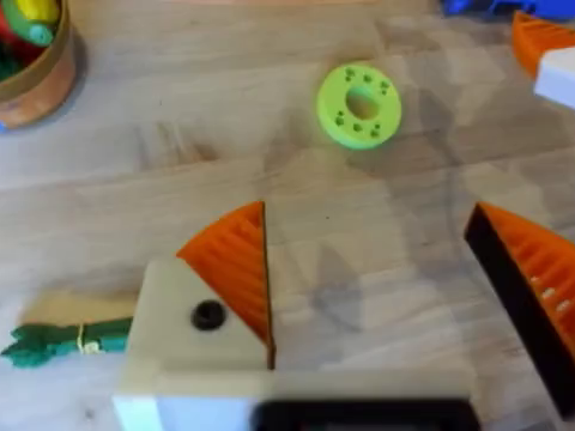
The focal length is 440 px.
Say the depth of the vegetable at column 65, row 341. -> Roughly 0.338 metres.
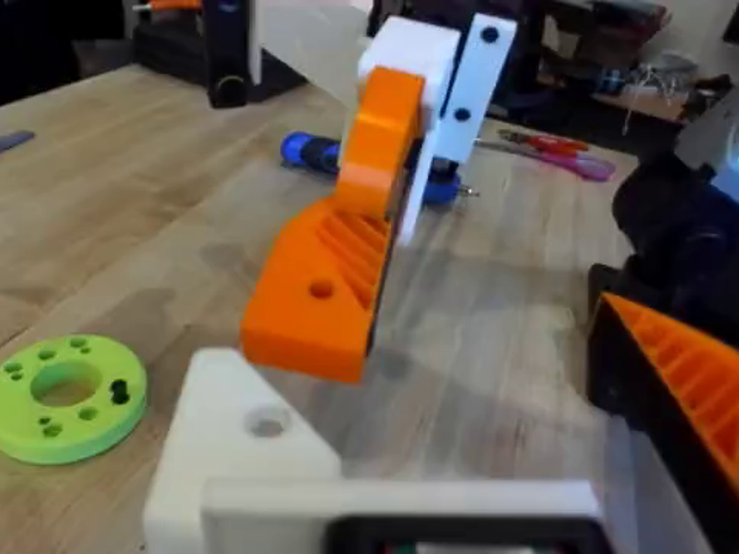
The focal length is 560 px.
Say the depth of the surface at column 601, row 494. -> Roughly 0.353 metres.
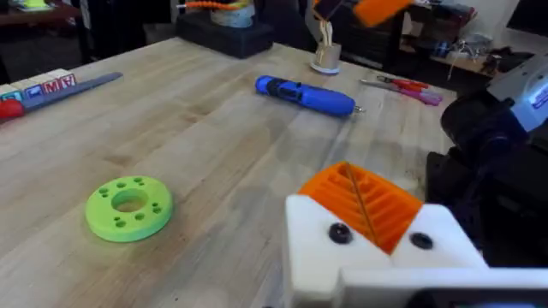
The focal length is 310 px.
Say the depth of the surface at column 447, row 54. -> Roughly 1.578 metres.
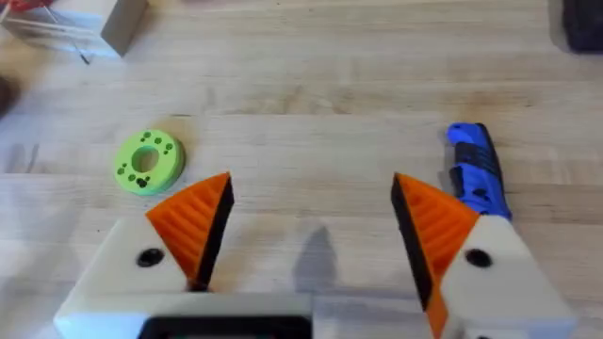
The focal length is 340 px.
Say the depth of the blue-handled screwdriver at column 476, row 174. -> Roughly 0.375 metres.
